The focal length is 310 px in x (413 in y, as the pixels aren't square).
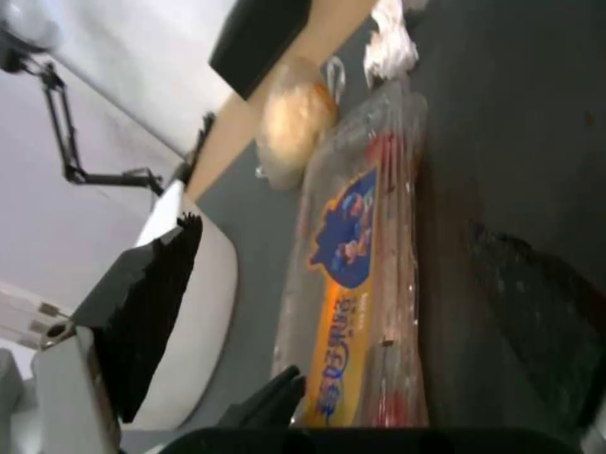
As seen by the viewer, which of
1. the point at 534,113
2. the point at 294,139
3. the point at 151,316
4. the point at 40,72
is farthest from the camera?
the point at 40,72

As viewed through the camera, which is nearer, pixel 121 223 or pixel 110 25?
pixel 110 25

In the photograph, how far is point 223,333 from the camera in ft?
1.08

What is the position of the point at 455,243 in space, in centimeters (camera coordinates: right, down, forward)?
(8.8, 0.7, 17.7)

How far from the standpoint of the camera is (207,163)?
2.485ft

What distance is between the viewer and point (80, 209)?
1.09m

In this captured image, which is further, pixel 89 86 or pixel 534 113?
pixel 89 86

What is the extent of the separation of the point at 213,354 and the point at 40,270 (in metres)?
0.96

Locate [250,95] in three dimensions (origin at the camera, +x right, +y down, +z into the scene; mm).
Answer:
(-115, -220, 679)

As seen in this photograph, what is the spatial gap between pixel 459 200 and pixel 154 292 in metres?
0.17

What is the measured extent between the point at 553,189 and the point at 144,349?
0.603 feet

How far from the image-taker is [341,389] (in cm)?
16.9

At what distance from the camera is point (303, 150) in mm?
301

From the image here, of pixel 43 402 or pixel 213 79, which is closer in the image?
pixel 43 402

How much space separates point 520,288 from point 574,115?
113mm

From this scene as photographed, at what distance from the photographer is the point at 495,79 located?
0.640ft

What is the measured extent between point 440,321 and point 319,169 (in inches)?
5.44

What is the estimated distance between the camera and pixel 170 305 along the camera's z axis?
0.10 meters

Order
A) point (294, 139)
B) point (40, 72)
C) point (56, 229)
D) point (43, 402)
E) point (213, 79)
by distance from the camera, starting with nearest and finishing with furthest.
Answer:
point (43, 402) → point (294, 139) → point (40, 72) → point (213, 79) → point (56, 229)

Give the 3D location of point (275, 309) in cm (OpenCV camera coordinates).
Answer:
(-2.5, 5.6, 27.9)

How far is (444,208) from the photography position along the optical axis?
190mm

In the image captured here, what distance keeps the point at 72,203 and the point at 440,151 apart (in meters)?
1.25

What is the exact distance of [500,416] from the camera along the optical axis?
133mm
